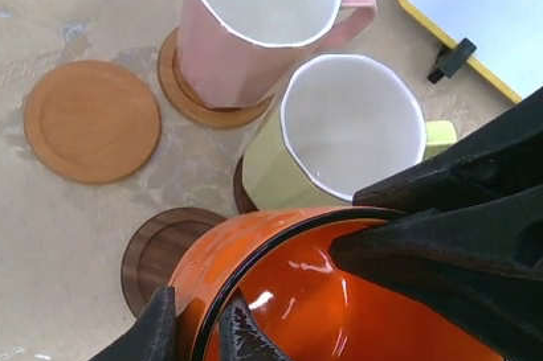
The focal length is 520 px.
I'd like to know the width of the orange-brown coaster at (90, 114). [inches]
3.5 inches
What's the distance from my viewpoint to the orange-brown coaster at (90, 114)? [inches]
13.8 inches
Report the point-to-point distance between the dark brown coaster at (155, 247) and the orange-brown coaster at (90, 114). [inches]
4.0 inches
